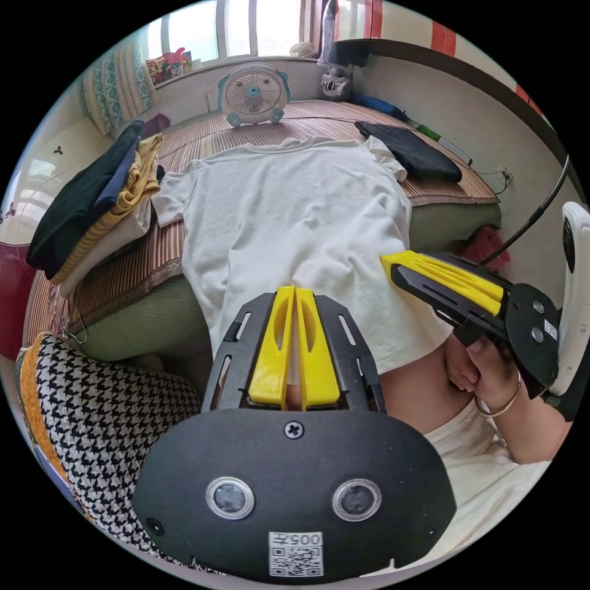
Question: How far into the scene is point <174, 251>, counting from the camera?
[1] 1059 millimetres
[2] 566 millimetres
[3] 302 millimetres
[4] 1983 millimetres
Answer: [3] 302 millimetres

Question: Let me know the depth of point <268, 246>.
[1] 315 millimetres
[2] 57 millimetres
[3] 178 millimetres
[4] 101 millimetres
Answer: [1] 315 millimetres

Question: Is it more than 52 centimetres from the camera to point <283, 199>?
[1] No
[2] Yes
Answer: [1] No

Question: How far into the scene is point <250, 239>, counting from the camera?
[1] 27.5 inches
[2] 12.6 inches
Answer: [2] 12.6 inches

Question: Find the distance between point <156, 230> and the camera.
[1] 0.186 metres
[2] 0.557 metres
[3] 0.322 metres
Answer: [3] 0.322 metres

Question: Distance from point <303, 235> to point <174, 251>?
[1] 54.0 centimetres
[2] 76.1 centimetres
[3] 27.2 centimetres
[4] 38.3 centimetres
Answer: [3] 27.2 centimetres

